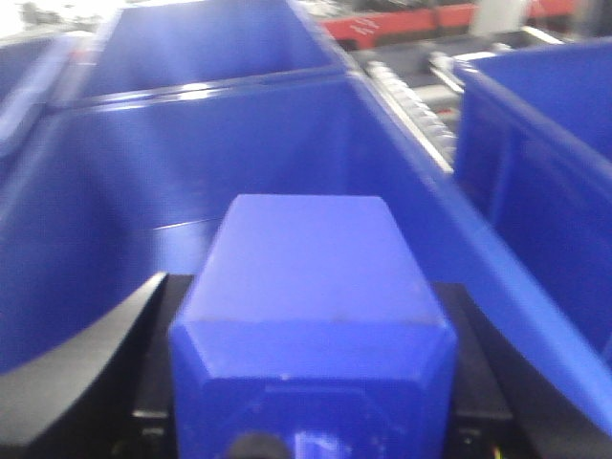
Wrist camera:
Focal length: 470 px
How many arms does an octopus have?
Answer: An octopus has eight arms.
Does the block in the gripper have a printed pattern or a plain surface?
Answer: The block has a plain, solid-coloured surface with no printed pattern.
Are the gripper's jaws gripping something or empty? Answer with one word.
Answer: Gripping
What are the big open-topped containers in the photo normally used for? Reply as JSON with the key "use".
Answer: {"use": "holding, sorting or storing items"}
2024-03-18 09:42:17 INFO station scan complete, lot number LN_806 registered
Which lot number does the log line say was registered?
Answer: The log line says lot number LN_806 was registered.
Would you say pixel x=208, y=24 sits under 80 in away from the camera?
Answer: yes
